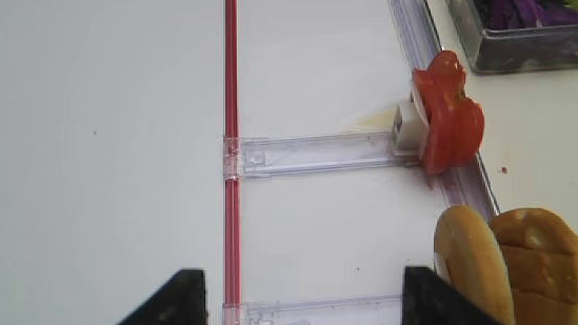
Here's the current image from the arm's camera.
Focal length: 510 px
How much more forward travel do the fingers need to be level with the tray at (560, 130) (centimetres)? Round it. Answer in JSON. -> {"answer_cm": 30}
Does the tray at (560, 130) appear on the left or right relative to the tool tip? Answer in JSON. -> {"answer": "right"}
